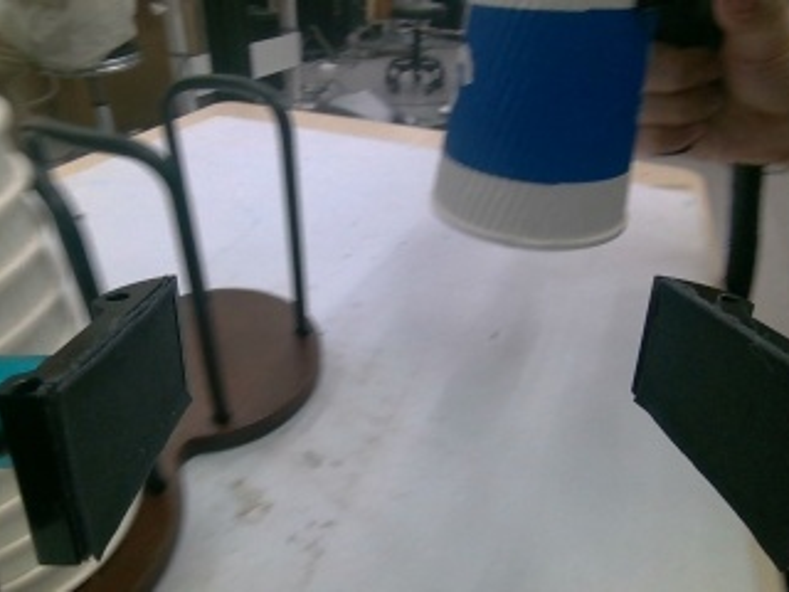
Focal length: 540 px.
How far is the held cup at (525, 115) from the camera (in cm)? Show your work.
Real size ≈ 6.1 cm
Edges: (455, 106), (633, 131)
Size in pixels = sqrt((633 - 455)^2 + (131 - 106)^2) = 180 px
Distance = focal length * real size / size in pixels = 540 * 6.1 / 180 = 18.3 cm
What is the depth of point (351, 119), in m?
0.624
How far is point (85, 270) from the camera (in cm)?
14.5
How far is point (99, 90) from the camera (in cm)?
181.6
